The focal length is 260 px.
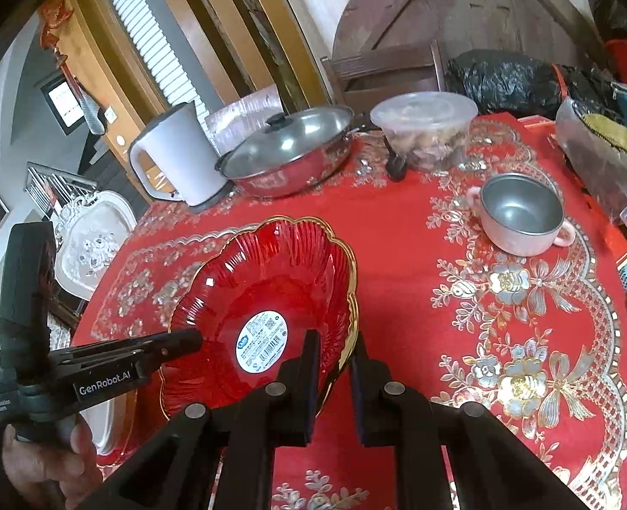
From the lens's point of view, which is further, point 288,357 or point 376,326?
point 376,326

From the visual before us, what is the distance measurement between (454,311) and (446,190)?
0.186m

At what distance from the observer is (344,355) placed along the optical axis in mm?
101

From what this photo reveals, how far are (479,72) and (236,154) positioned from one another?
0.619 m

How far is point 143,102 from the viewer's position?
93.9cm

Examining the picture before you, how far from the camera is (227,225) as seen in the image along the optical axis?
0.485 m

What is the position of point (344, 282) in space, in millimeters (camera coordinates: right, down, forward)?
(15, 14, 127)

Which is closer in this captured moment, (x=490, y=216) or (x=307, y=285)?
(x=307, y=285)

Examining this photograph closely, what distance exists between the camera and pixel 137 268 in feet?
1.847

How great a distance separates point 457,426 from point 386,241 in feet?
0.873

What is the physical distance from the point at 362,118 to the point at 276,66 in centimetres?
83.4

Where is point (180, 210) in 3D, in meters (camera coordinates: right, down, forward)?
(-0.375, -0.130, 0.670)

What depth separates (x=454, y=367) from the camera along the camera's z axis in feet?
0.618

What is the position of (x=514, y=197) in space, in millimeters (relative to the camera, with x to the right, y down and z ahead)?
(246, -76, 250)

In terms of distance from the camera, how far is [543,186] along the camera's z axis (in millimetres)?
213

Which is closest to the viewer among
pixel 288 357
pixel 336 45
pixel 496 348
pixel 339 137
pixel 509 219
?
pixel 288 357

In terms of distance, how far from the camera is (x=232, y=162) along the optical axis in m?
0.507

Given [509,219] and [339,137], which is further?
[339,137]

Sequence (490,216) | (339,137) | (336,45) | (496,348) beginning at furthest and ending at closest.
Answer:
1. (336,45)
2. (339,137)
3. (490,216)
4. (496,348)

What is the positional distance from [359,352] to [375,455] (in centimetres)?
14.3

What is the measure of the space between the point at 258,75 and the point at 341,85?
349mm

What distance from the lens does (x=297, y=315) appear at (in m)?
0.157

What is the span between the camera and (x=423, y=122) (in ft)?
0.996
